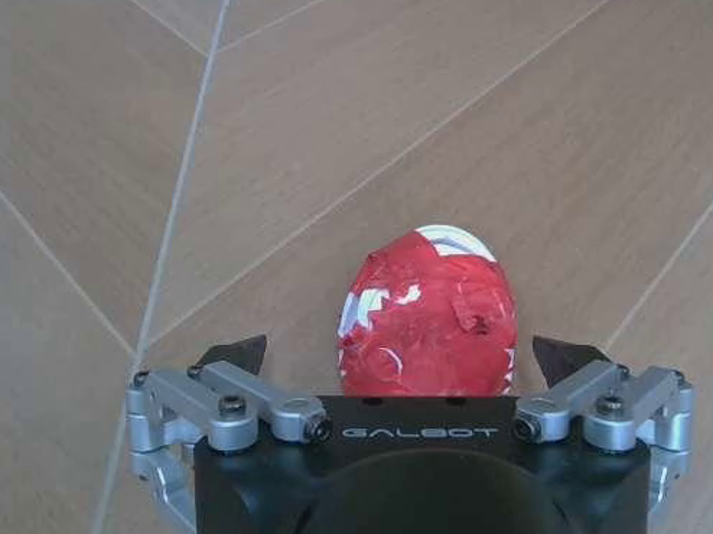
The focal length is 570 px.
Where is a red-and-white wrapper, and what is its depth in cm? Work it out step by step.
Position in the image: (429, 321)
Endpoints: (344, 310), (514, 310)
Apparent span = 514 − 344 = 170 px
True span ≈ 6.6 cm
Depth = focal length × true span ÷ apparent span = 570 × 6.6 ÷ 170 = 22.1 cm
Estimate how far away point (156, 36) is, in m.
0.370
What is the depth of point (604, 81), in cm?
36.5
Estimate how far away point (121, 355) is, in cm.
23.8
